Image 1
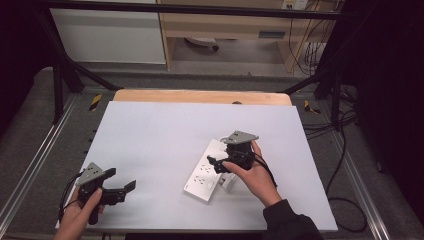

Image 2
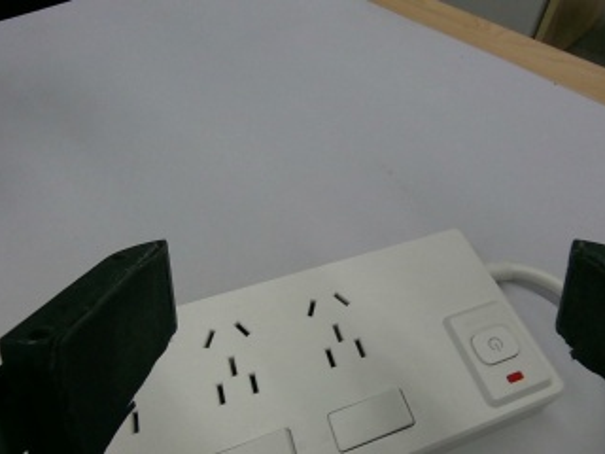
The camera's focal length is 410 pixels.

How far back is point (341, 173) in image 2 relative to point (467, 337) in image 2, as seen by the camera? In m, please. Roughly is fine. 0.10 meters
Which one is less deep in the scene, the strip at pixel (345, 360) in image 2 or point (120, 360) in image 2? point (120, 360) in image 2
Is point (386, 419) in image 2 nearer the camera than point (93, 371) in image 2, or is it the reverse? point (93, 371) in image 2
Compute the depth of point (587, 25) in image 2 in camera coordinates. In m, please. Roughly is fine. 1.50 meters
